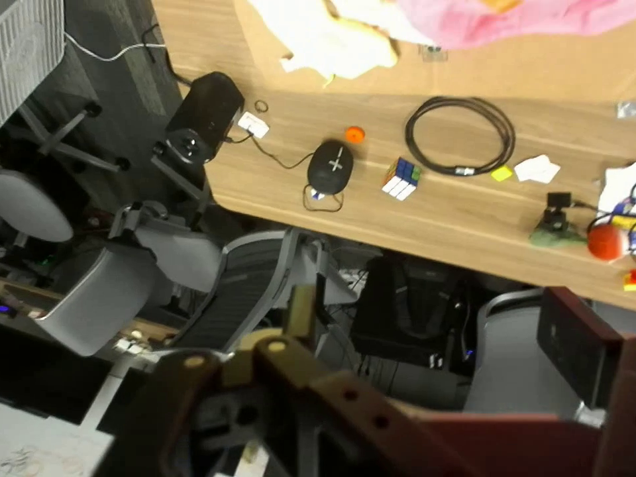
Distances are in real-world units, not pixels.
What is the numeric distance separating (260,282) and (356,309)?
742 mm

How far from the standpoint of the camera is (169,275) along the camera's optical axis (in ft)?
8.493

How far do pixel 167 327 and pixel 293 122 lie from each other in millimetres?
2087

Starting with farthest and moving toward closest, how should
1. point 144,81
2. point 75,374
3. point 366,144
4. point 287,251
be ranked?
1. point 75,374
2. point 144,81
3. point 287,251
4. point 366,144

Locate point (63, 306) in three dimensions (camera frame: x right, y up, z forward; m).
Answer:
(-1.128, -0.303, 2.214)

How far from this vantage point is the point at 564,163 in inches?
37.41

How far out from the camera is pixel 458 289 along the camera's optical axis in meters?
2.486

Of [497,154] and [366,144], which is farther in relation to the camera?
[366,144]

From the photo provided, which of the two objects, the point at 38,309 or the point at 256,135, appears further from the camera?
the point at 38,309

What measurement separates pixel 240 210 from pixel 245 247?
78.3 cm

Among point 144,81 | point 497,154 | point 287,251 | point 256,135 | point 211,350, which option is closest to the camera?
point 497,154

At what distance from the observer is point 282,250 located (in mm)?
2010

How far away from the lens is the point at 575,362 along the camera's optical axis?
13.6 centimetres

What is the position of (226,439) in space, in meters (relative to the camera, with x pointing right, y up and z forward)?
(-0.021, -0.047, 0.114)

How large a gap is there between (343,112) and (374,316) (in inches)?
66.81

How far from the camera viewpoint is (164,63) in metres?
2.202

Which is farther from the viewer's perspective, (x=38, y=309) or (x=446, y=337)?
(x=38, y=309)

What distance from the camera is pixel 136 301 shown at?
8.257 ft

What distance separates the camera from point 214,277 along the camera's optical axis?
100.12 inches

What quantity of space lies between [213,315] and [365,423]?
6.805 ft

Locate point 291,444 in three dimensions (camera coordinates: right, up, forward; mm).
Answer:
(-6, -46, 107)

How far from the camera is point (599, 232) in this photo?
1.039 metres

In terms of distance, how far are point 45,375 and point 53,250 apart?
0.847 m
